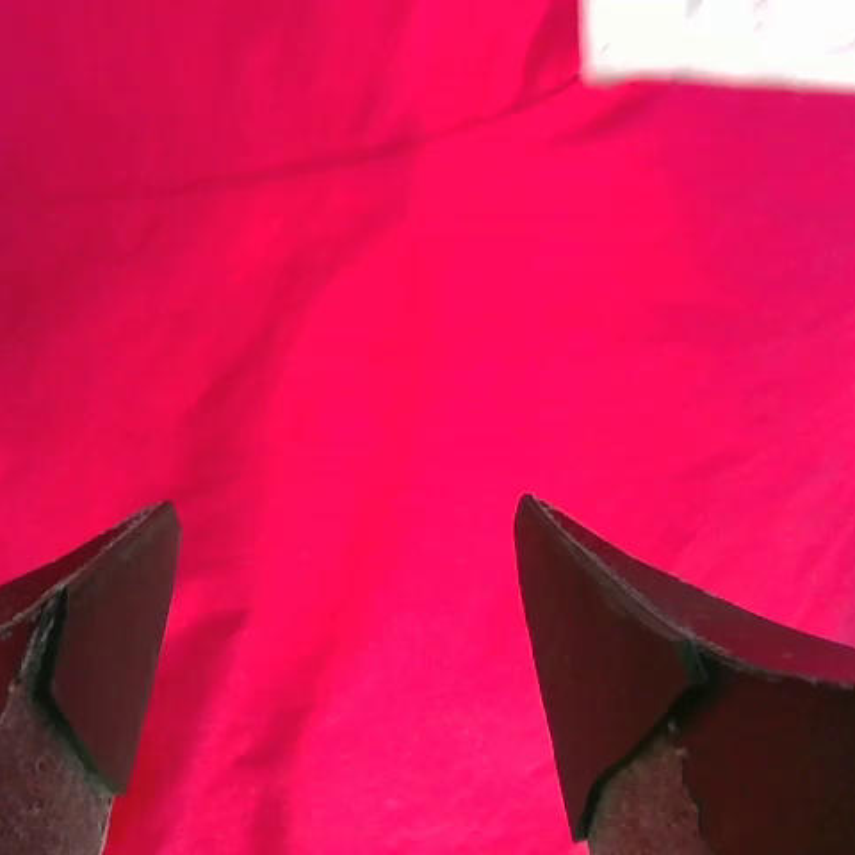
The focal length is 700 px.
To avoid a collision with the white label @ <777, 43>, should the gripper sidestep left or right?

Left.

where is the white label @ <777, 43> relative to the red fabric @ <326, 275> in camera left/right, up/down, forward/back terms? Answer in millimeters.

Right 175 mm, up 102 mm, forward 47 mm.

